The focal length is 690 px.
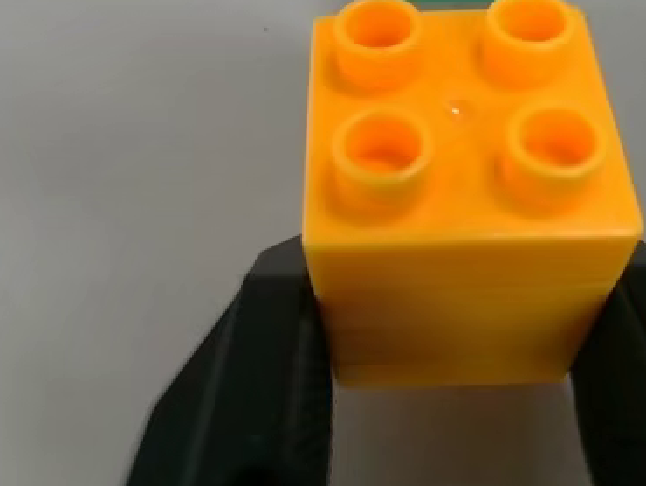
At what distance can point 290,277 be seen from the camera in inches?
3.09

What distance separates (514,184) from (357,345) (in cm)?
2.8

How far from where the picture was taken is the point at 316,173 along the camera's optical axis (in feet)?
0.235

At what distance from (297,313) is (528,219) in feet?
0.083

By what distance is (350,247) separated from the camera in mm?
67

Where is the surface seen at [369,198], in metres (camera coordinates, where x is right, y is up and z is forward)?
(0.004, 0.004, 0.066)

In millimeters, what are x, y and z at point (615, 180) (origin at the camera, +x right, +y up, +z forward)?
(29, 6, 67)

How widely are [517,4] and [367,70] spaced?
0.019 m

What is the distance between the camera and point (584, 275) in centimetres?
6.9

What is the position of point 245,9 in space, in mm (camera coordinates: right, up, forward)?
(-19, 59, 173)

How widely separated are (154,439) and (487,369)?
4.2cm

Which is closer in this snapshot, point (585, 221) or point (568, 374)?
point (585, 221)

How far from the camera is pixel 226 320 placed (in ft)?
0.245

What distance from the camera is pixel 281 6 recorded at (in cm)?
17.4

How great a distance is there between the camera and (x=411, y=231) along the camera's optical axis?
6.6 cm

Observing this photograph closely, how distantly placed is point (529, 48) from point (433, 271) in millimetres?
26

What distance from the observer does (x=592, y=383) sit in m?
0.077

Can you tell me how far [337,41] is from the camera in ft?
0.247
